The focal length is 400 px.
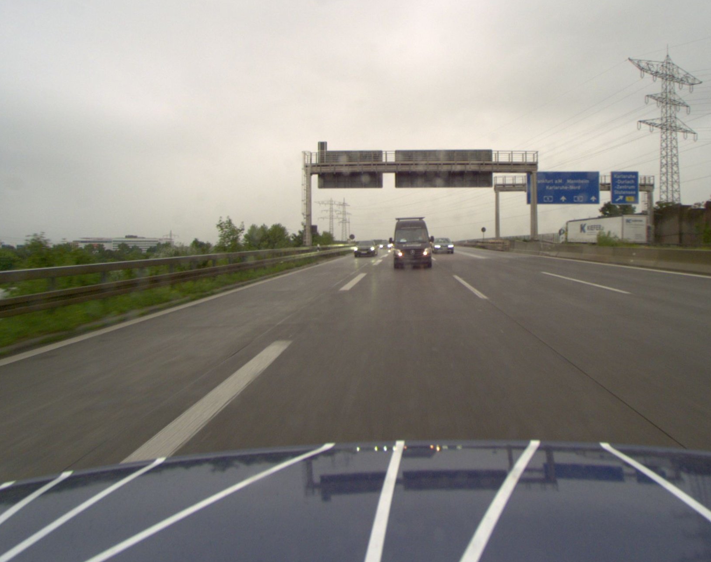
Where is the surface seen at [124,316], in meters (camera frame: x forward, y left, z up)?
(9.50, 4.96, -0.73)

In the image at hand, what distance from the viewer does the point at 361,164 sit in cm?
3526

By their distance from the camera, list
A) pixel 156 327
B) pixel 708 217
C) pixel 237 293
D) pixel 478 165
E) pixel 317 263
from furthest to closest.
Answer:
pixel 708 217
pixel 478 165
pixel 317 263
pixel 237 293
pixel 156 327

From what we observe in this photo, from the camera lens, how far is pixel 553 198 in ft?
151

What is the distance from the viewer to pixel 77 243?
68.5 feet

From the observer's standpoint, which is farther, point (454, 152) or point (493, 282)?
point (454, 152)

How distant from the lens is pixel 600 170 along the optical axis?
4487cm

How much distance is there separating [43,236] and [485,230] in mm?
51404

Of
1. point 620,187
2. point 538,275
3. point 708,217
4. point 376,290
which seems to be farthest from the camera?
point 620,187

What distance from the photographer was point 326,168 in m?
35.7

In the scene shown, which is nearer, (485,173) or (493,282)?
(493,282)

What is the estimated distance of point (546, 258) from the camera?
2497 cm

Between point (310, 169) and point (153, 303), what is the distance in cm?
2684

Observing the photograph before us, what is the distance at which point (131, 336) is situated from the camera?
317 inches

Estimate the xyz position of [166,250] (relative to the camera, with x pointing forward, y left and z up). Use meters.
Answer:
(69.33, 30.35, 5.23)

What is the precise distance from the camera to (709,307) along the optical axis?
7.58 metres

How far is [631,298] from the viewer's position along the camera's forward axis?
8.92 metres

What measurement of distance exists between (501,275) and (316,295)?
7.59 m

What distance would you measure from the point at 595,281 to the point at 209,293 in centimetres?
1236

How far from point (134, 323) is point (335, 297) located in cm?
485

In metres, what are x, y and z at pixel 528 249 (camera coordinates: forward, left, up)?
(31.59, -14.50, 2.56)

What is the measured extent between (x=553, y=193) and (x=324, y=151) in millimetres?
28909

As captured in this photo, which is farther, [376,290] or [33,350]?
[376,290]
